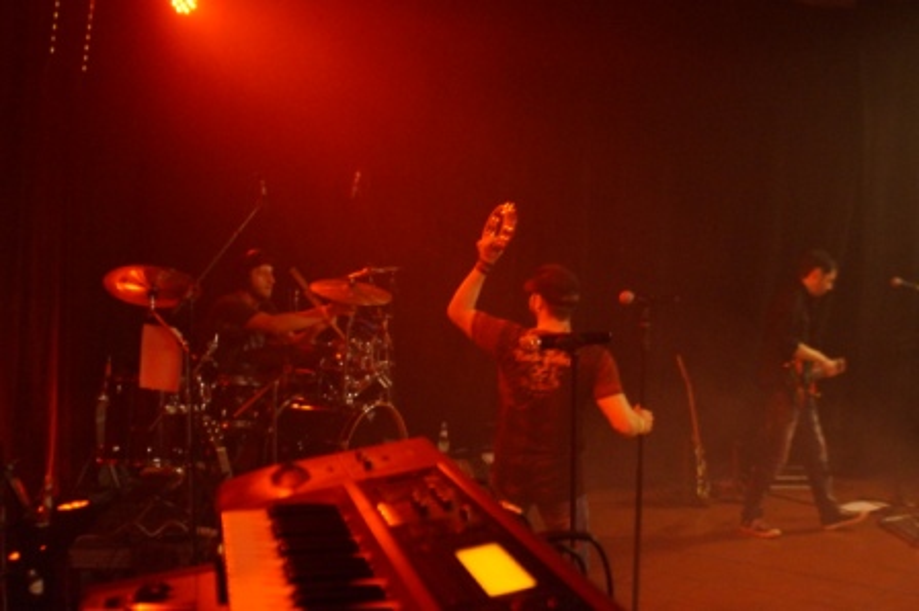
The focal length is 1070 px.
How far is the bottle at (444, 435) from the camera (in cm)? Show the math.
Opposite edges: (443, 420), (443, 453)
Physical size ≈ 21.0 cm
Size in the image = 453 − 420 = 33 px
Distance from the camera = focal length × physical size ÷ size in the image = 1070 × 21.0 ÷ 33 = 680.9 cm
